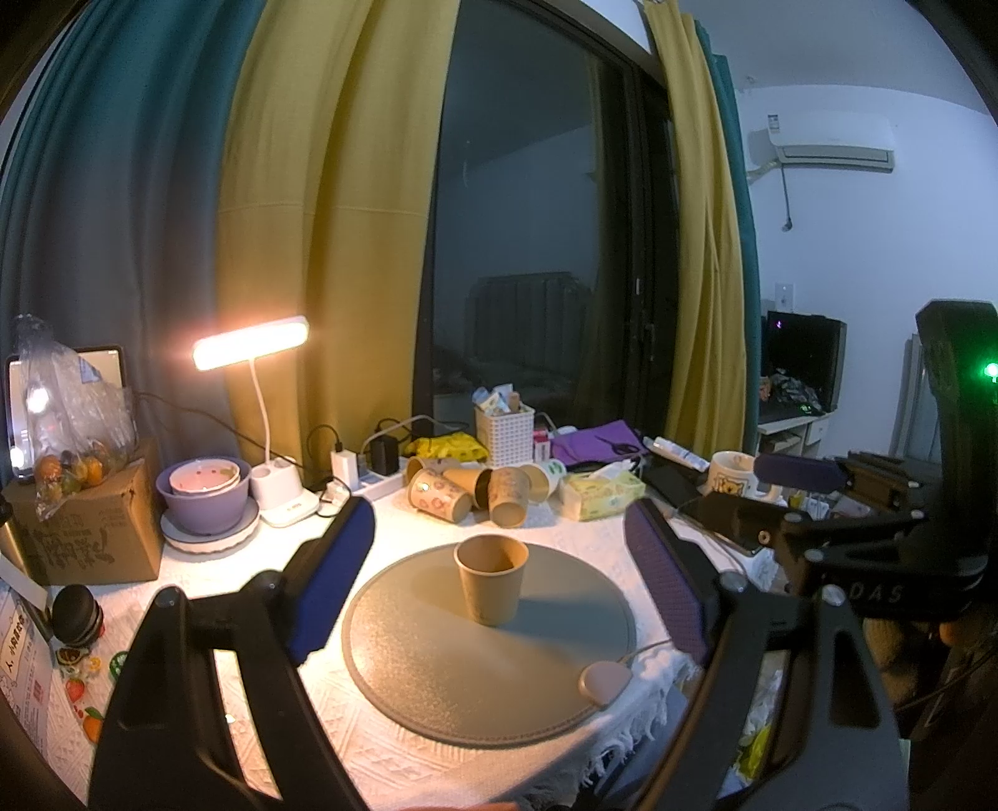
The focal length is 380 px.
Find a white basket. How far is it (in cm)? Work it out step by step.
Pixel: (507, 435)
Edges: (478, 438), (532, 434)
Span in pixels = √((532 − 478)² + (438 − 434)²) = 54 px
True span ≈ 11.3 cm
Distance = focal length × true span / span in pixels = 380 × 11.3 / 54 = 79.5 cm
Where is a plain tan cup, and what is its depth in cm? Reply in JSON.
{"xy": [490, 561], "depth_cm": 39.4}
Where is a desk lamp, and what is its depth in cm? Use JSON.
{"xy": [285, 502], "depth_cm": 55.3}
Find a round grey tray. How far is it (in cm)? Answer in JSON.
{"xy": [455, 680], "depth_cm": 28.2}
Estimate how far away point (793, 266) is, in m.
1.612
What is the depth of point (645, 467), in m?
0.703
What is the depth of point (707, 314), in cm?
114.5
